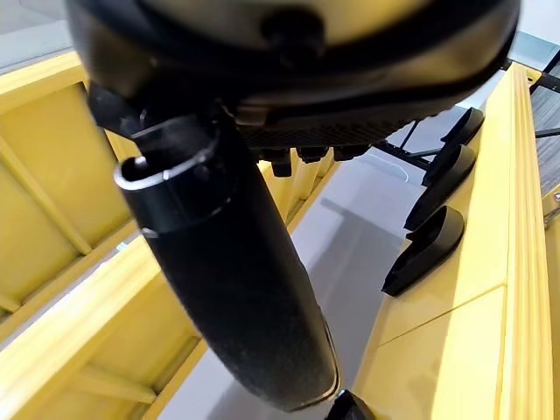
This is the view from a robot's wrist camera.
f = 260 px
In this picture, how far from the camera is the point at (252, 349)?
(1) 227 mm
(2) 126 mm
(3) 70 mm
(3) 70 mm
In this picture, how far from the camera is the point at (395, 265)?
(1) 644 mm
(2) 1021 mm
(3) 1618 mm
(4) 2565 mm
(1) 644 mm
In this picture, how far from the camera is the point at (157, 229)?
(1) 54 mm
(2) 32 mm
(1) 54 mm
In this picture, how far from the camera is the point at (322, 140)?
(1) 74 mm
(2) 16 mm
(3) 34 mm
(1) 74 mm
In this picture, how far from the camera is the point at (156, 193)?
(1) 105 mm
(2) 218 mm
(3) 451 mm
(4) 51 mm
(4) 51 mm
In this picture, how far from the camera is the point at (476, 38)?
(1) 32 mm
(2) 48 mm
(2) 48 mm
